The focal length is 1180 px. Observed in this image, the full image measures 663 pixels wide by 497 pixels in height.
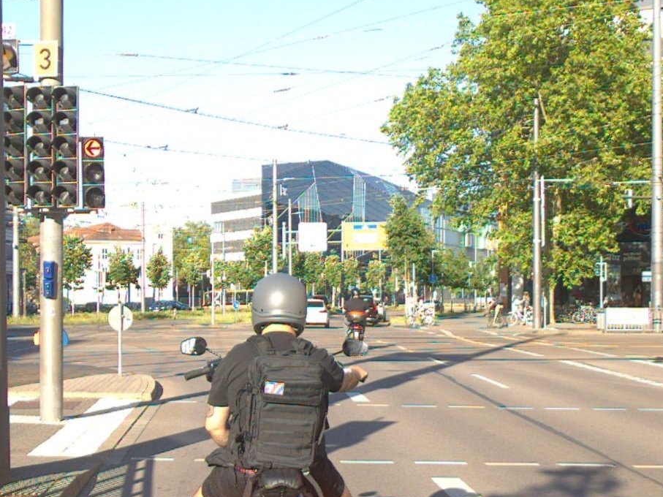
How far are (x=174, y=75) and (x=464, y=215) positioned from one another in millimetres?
46414

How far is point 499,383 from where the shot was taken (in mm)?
21189

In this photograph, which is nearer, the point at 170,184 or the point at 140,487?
the point at 140,487

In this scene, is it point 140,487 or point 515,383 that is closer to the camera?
point 140,487

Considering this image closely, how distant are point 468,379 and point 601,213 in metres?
44.1

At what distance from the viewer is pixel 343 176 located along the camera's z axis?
43.5 m

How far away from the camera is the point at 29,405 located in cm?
1553

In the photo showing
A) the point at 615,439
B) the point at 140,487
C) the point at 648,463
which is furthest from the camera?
the point at 615,439

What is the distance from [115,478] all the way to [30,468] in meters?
0.71

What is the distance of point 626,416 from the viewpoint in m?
16.0

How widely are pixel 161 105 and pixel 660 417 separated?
18205 millimetres

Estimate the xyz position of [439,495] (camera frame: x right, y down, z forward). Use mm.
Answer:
(847, 1841, 9225)

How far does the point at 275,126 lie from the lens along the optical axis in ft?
108

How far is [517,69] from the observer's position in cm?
6223

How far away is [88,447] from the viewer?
453 inches

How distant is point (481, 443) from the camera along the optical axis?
12.7 meters

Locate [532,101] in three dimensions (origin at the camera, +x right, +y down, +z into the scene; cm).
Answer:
(1068, -748, 6386)

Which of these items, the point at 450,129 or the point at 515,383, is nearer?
the point at 515,383

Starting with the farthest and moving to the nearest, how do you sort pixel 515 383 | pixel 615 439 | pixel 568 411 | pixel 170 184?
pixel 170 184
pixel 515 383
pixel 568 411
pixel 615 439

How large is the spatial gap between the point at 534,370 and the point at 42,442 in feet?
48.7

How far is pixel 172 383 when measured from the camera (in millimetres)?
20146

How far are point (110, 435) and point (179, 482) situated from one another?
10.1 feet

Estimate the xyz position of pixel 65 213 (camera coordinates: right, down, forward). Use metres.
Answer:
(-3.16, -0.40, 13.87)
